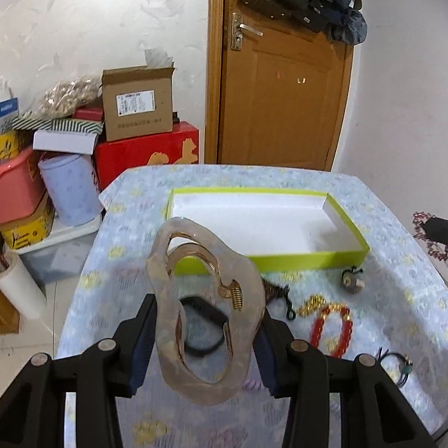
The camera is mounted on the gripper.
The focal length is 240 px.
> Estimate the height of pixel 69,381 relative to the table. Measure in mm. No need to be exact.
137
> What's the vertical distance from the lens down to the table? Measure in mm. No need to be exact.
215
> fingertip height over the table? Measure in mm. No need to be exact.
103
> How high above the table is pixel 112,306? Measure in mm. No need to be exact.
0
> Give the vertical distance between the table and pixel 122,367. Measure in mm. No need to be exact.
137
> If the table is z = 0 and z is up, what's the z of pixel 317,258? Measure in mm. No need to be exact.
24
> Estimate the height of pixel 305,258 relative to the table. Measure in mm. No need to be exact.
24
